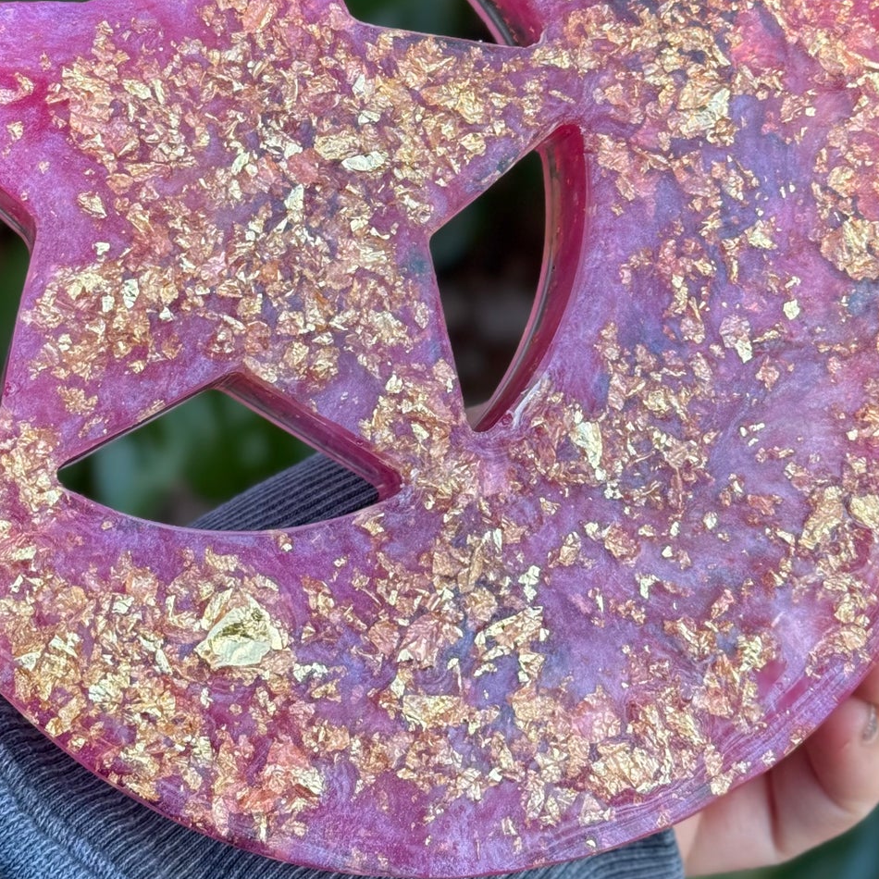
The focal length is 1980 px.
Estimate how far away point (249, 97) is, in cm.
25.9
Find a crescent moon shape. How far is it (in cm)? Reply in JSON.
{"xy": [307, 296], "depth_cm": 25.9}
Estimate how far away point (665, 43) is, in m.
0.270
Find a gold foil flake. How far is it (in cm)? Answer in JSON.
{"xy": [238, 632], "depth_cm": 25.2}
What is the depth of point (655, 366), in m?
0.266
